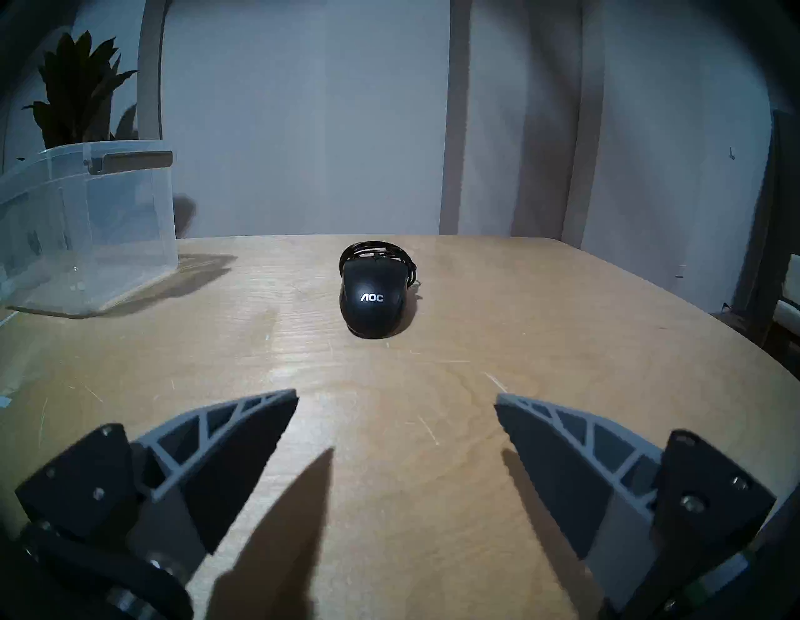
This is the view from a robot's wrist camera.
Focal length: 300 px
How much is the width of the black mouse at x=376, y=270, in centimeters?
around 5.3cm
